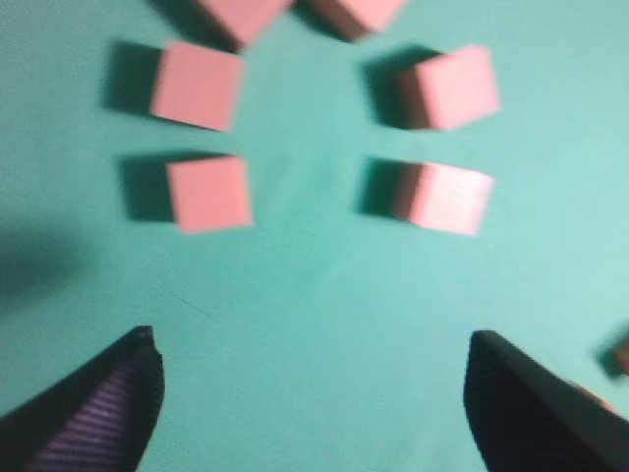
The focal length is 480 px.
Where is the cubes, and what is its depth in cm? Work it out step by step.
Position in the image: (208, 193)
Edges: (171, 198), (248, 189)
Size in pixels = √((248 - 171)² + (198 - 189)²) = 78 px
Actual size ≈ 3.4 cm
Depth = focal length × actual size / size in pixels = 480 × 3.4 / 78 = 20.9 cm
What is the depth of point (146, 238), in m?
0.243
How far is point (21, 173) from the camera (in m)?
0.225
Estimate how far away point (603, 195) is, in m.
0.313
